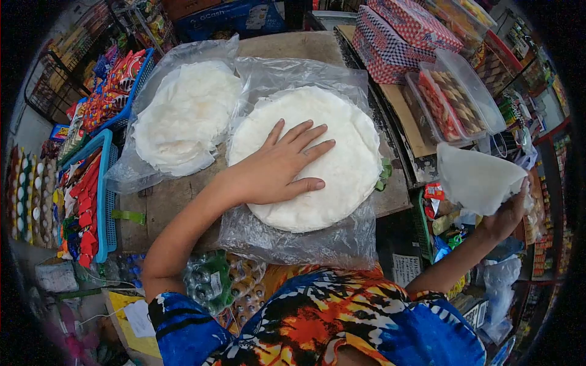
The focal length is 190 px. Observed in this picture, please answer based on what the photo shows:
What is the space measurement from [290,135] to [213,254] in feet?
1.467

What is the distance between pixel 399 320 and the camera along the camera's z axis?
139 mm

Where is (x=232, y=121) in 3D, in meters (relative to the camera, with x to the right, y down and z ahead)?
(-0.103, -0.109, 0.296)

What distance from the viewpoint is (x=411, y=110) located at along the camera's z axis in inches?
12.44

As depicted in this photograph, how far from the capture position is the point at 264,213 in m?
0.257

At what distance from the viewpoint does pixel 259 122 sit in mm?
285

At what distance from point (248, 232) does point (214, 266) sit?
13.46 inches

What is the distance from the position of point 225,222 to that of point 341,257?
18.5 centimetres

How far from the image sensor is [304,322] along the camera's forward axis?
162mm

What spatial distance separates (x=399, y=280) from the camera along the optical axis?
715 mm

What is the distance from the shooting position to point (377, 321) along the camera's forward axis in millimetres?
145

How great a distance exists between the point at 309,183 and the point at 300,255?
0.124m

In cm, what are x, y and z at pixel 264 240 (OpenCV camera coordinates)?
(-4.1, 8.2, 26.9)

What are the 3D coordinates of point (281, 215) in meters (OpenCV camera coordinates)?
(-0.015, 0.040, 0.253)

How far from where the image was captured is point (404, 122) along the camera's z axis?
1.018 feet

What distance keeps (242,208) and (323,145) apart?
151 millimetres

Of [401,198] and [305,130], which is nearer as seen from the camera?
[305,130]

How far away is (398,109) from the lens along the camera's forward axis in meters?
0.318

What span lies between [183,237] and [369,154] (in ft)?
0.964
